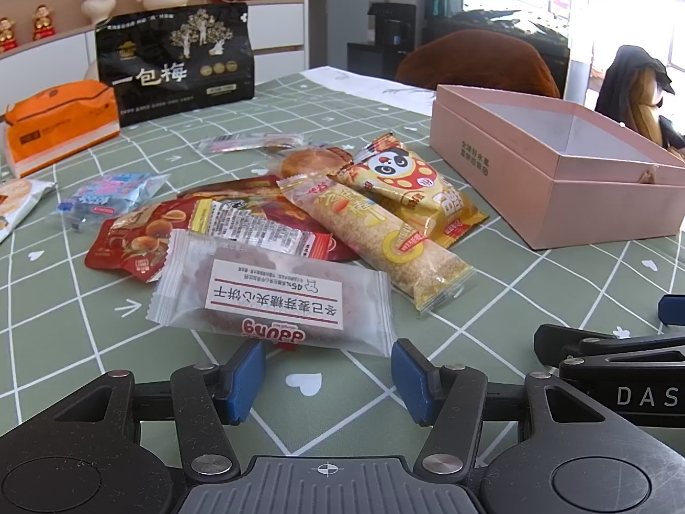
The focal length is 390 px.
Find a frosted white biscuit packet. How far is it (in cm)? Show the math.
Position in the image: (273, 295)
Edges: (162, 275), (393, 322)
Size in the image = √((393 − 162)² + (322 − 275)²) = 236 px
Actual size ≈ 10.6 cm
Distance = focal length × actual size / size in the image = 390 × 10.6 / 236 = 17.5 cm
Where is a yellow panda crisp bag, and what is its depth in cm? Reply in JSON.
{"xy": [409, 183], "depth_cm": 25.0}
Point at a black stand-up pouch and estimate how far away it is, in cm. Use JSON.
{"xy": [176, 63], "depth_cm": 49.0}
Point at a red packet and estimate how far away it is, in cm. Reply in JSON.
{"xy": [142, 241], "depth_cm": 21.7}
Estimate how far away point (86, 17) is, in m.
1.02
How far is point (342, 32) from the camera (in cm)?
276.3
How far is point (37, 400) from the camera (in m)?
0.14
